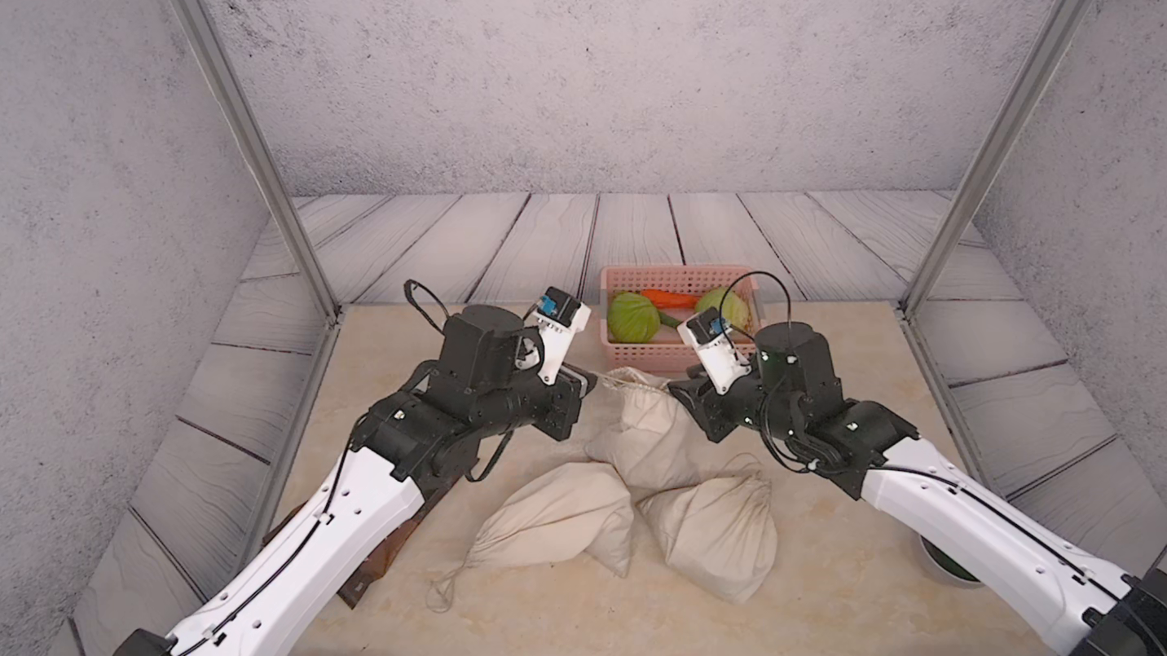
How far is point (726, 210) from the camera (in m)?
1.108
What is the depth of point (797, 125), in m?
0.991
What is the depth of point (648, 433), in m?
0.802
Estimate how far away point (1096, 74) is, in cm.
81.7
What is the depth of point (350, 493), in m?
0.462
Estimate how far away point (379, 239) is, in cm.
115.5
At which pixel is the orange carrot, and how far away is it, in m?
(659, 297), 1.231 m
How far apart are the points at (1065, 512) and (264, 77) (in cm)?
133.9
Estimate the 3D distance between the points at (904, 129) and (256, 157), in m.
1.044
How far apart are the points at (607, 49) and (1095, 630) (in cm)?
85.5
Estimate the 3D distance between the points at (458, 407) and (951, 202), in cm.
98.5
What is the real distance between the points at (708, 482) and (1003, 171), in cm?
71.0
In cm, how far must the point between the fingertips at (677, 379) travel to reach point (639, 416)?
6.9
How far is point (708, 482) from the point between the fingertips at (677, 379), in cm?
17.7
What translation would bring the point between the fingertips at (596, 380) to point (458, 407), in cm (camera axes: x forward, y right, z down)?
-18.4, -12.2, 1.4
